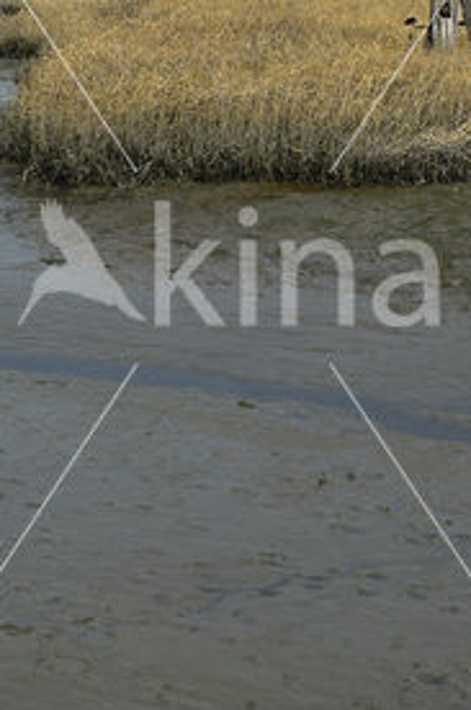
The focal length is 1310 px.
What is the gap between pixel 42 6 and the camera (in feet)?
86.4

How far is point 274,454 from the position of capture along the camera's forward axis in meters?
6.13

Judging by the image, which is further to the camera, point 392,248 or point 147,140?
point 147,140

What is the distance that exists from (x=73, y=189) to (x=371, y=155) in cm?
279

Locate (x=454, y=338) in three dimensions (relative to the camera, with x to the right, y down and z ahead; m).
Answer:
(1.36, -0.11, 8.11)

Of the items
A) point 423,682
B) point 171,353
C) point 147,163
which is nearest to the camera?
point 423,682

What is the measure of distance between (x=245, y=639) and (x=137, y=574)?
0.61 meters

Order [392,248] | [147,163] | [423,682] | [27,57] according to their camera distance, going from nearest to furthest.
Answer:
[423,682]
[392,248]
[147,163]
[27,57]

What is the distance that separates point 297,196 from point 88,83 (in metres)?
3.01

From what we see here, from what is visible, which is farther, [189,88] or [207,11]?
[207,11]

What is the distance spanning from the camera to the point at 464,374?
7439mm

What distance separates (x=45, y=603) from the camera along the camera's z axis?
4.62 m

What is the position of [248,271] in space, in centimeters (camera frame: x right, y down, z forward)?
(9, -62, 957)

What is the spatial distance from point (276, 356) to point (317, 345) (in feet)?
1.11

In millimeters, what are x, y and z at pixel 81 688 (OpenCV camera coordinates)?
(-475, 1020, 4093)

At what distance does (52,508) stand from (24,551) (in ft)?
1.42

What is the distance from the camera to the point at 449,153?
11873mm

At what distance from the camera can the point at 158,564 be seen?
4950 millimetres

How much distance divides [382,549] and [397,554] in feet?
0.24

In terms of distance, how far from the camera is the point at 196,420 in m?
6.56

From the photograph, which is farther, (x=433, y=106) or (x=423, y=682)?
(x=433, y=106)

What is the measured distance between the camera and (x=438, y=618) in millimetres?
4592

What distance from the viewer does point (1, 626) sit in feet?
14.6
